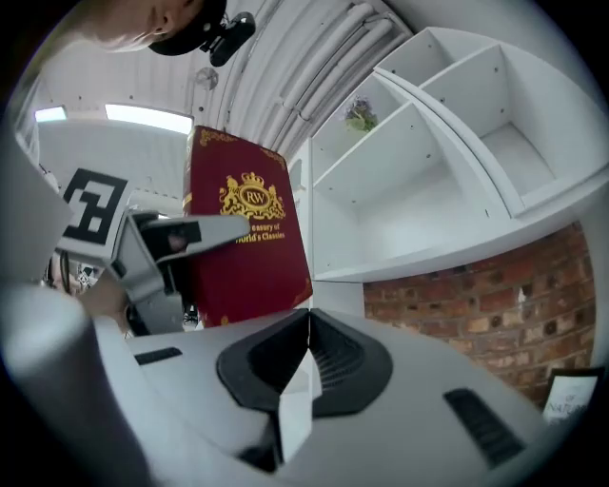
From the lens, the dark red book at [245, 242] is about 15.6 centimetres away.
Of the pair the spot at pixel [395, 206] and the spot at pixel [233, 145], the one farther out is the spot at pixel [395, 206].
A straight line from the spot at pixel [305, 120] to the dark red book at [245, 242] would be 128.8 centimetres long.
